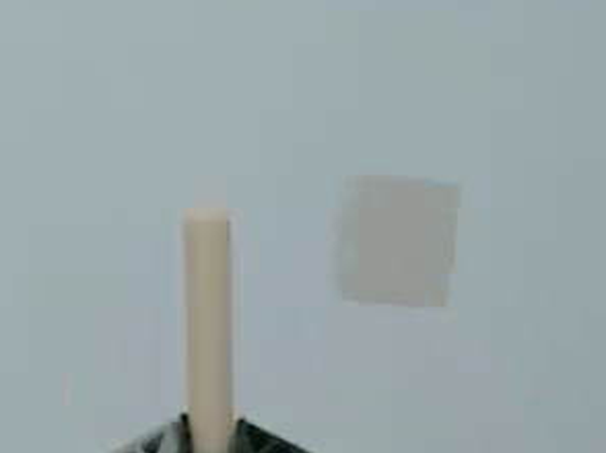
How far back from the lens is pixel (501, 163)? Tell me briefly.
Answer:
Maybe 0.459 m.
Depth estimate for pixel (602, 40), please. Tell me briefly.
Answer:
I'd estimate 0.464 m.
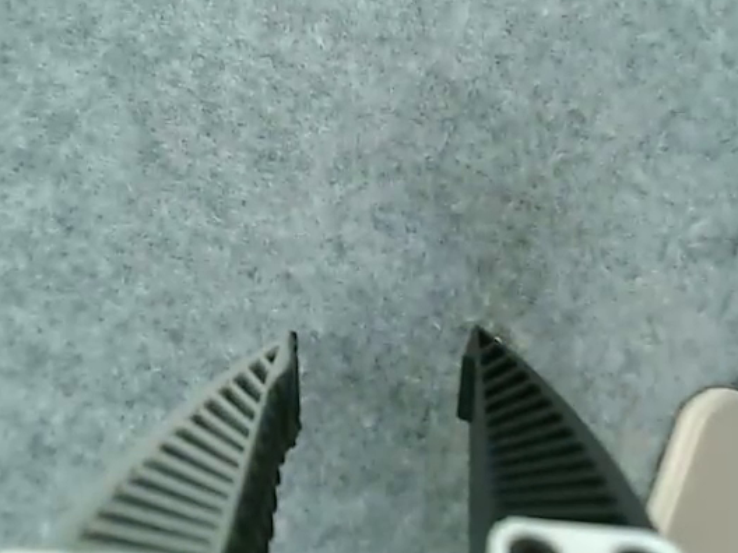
How far back from the lens is pixel (91, 418)? Tell me briefly.
Answer:
Maybe 0.163 m.
Depth estimate for the grey table near (345, 120), please. Tell me briefly.
Answer:
I'd estimate 0.199 m.
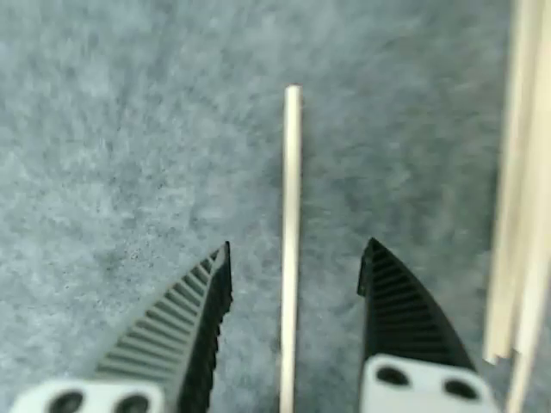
How far back from the lens is pixel (114, 187)? Tell me briefly.
Answer:
Maybe 0.162 m.
Depth estimate for the single chopstick near (290, 216), please. Tell me briefly.
Answer:
I'd estimate 0.164 m.
